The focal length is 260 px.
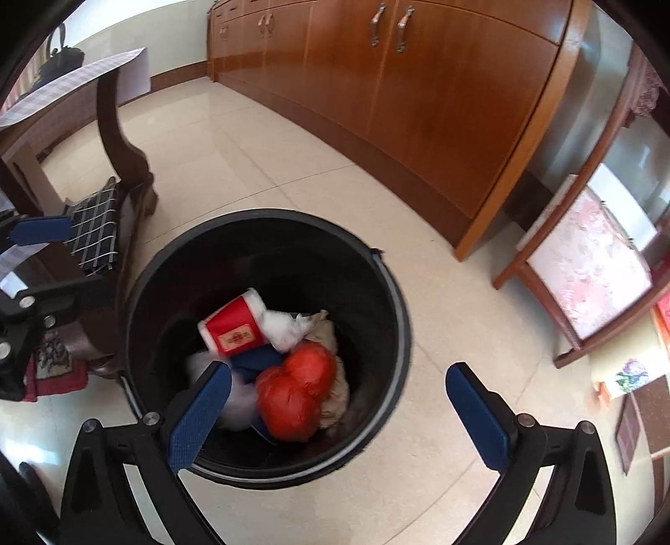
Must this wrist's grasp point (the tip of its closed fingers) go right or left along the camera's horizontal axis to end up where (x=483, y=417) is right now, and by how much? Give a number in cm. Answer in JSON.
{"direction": "right", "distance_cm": 4.9}

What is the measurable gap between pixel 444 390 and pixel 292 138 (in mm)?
911

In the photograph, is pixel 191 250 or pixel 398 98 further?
pixel 398 98

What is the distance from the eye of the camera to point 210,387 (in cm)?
8.4

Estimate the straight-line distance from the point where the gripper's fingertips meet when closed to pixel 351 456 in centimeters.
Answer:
6.8

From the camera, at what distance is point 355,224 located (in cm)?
59.4

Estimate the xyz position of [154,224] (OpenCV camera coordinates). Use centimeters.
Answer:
(-47.4, -16.5, 52.4)

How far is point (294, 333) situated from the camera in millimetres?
281

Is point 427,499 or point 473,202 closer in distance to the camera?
point 427,499

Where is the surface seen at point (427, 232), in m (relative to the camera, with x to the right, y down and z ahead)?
(0.227, -0.145, 0.618)

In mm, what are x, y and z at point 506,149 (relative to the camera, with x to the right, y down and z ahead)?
(316, -263, 355)

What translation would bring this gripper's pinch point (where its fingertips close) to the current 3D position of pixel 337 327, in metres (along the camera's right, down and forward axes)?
(-0.002, 0.011, 0.185)

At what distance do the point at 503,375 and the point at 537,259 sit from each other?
0.27 m

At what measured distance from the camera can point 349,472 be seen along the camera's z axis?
12.39 inches

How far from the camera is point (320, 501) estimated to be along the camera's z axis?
0.28 meters

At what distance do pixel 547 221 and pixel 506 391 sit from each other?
350mm

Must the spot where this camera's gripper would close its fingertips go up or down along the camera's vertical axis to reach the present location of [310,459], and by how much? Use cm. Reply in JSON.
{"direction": "down", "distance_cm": 6.7}

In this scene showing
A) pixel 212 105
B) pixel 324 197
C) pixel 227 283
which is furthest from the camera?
pixel 212 105

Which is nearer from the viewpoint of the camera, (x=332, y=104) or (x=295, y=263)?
(x=295, y=263)

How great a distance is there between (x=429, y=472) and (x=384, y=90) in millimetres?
815

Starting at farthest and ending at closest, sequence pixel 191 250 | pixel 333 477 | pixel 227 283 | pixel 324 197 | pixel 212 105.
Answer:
1. pixel 212 105
2. pixel 324 197
3. pixel 333 477
4. pixel 227 283
5. pixel 191 250

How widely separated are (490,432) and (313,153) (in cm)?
86.5

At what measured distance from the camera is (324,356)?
262mm

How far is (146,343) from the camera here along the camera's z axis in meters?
0.18

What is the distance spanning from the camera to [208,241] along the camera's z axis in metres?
0.23

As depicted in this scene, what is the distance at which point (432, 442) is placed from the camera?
350mm

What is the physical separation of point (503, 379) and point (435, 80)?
2.099 feet
